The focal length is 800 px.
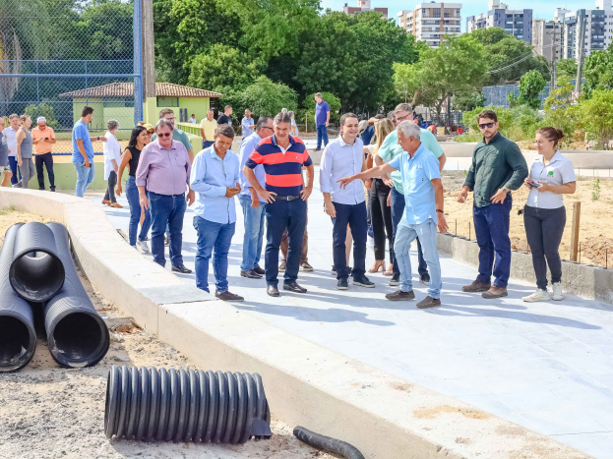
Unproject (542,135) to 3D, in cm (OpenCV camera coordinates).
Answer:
(228, -91, 772)

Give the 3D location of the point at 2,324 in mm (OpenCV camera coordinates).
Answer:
(-2086, 655, 5455)

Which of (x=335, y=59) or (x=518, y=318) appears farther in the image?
(x=335, y=59)

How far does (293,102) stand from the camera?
165 ft

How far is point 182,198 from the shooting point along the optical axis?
905cm

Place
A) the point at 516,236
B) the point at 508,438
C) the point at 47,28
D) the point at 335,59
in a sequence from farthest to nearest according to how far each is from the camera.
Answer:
1. the point at 335,59
2. the point at 47,28
3. the point at 516,236
4. the point at 508,438

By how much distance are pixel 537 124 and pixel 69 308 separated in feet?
90.3

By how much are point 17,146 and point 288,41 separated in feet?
150

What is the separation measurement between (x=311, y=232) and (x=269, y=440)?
7.81 meters

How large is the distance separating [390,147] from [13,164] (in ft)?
34.0

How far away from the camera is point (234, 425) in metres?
4.13

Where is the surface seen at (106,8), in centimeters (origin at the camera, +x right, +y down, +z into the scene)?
(-569, -631, 2269)

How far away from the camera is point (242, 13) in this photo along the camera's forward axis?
56174 millimetres

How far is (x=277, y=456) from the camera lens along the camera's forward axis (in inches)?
162

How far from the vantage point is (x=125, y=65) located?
29.7 meters

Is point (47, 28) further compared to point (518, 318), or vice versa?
point (47, 28)

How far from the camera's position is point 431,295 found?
7.65 m

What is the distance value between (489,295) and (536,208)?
0.98 meters

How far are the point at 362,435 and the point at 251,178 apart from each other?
4.54 metres

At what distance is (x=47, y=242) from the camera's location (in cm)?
663

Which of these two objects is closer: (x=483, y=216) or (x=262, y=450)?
(x=262, y=450)

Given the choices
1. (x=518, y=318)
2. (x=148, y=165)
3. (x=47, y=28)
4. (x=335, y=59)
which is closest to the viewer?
(x=518, y=318)

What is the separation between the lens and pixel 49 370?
17.3 ft
